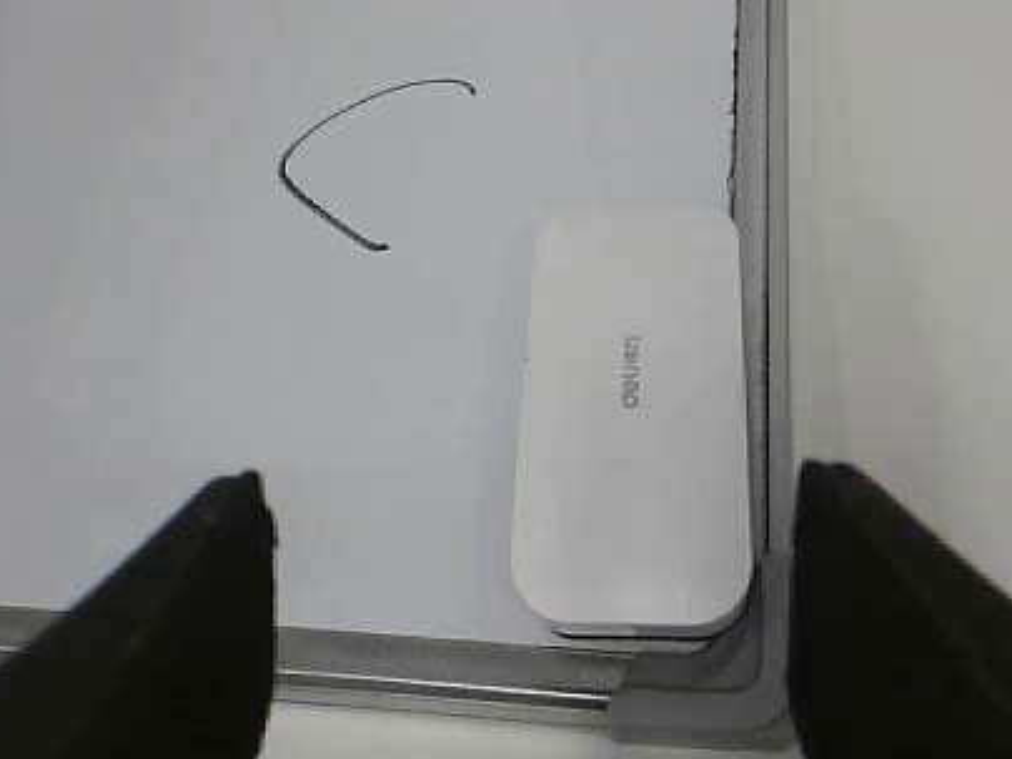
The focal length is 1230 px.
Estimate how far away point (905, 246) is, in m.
0.402
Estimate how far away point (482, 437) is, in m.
0.368
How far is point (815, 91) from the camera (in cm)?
44.5
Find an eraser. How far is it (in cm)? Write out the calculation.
Pixel: (635, 419)
Edge pixels: (519, 423), (747, 423)
Apparent size = 747 − 519 = 228 px
Real size ≈ 6.3 cm
Distance = focal length × real size / apparent size = 1230 × 6.3 / 228 = 34.0 cm
